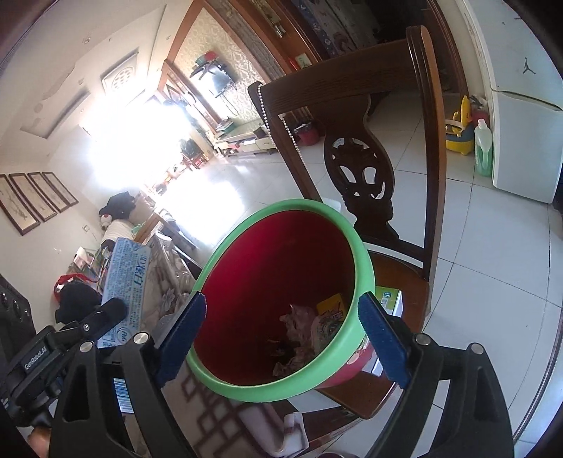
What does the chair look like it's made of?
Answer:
The chair looks like it's made of dark brown wood.
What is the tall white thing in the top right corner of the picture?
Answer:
It looks like a white refrigerator.
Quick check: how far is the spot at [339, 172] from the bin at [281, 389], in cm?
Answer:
45.8
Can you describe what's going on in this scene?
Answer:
This is a tilted view of a bright room with a pale tiled floor, a cluttered table, a chair and various household items in the background. A round tub holding some crumpled wrappers sits in the middle, between the dark jaws of a gripper. Someone's hand is partly visible at the lower left.
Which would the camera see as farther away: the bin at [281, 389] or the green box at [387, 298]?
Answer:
green box
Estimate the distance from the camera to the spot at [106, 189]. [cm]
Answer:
277.6
